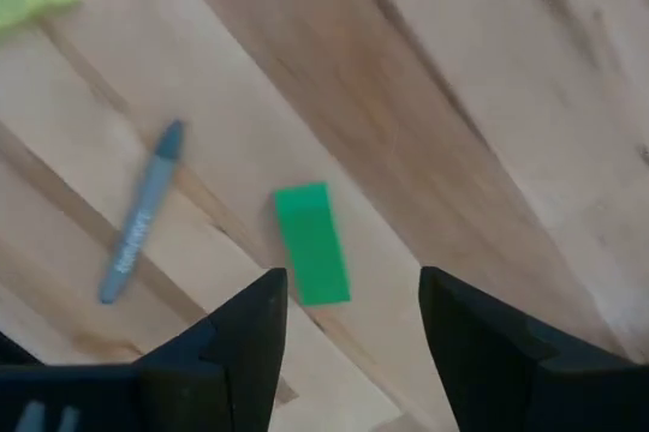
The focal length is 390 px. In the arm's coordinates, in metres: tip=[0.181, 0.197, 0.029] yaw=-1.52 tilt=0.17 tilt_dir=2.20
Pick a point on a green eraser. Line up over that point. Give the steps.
Green eraser: at (310, 244)
Where the gripper would land: (365, 221)
Offset right in the image ≈ -0.021 m
Offset up in the image ≈ -0.010 m
Image right, in the arm's axes = (cos(yaw), sin(yaw)) = (cos(-1.52), sin(-1.52)) = (0.051, -0.999)
Image up, in the arm's axes = (-sin(yaw), cos(yaw)) = (0.999, 0.051)
Move = offset right × image right + offset up × image up = -0.021 × (0.051, -0.999) + (-0.010) × (0.999, 0.051) = (-0.011, 0.020) m
Target = tip + move = (0.181, 0.197) + (-0.011, 0.020) = (0.170, 0.217) m
Distance to move = √((-0.011)² + 0.020²) = 0.023 m
Lined up before the move (within 0.02 m)? 0.023 ≥ 0.02, so no
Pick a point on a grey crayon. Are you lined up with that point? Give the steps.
Grey crayon: at (141, 228)
Where the gripper would land: (365, 221)
Offset right in the image ≈ -0.087 m
Offset up in the image ≈ -0.007 m
Image right, in the arm's axes = (cos(yaw), sin(yaw)) = (cos(-1.52), sin(-1.52)) = (0.051, -0.999)
Image up, in the arm's axes = (-sin(yaw), cos(yaw)) = (0.999, 0.051)
Move = offset right × image right + offset up × image up = -0.087 × (0.051, -0.999) + (-0.007) × (0.999, 0.051) = (-0.011, 0.087) m
Target = tip + move = (0.181, 0.197) + (-0.011, 0.087) = (0.170, 0.284) m
Distance to move = √((-0.011)² + 0.087²) = 0.088 m
Lined up (within 0.02 m)? 0.088 ≥ 0.02, so no
